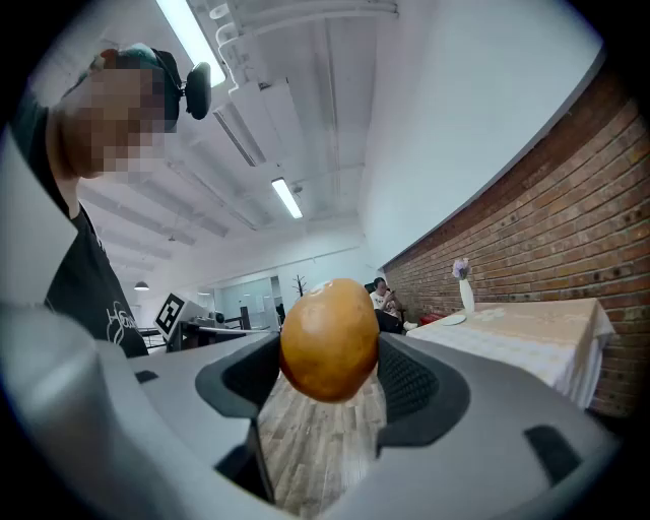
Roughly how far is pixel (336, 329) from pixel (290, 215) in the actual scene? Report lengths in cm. 417 cm
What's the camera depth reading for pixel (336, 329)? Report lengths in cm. 8 cm
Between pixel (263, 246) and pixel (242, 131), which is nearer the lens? pixel (242, 131)
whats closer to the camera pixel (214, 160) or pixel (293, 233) pixel (214, 160)
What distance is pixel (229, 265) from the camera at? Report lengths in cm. 412 cm
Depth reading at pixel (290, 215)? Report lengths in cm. 396 cm
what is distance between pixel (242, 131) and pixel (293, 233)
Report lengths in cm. 294 cm
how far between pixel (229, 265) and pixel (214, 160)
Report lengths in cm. 309 cm
